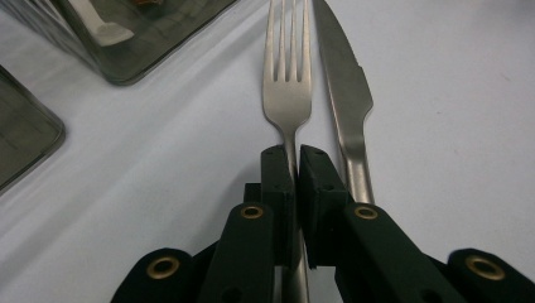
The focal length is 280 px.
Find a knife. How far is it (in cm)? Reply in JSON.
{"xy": [346, 102], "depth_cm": 13.1}
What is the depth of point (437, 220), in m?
0.110
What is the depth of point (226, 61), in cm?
14.6
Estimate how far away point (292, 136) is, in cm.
11.0
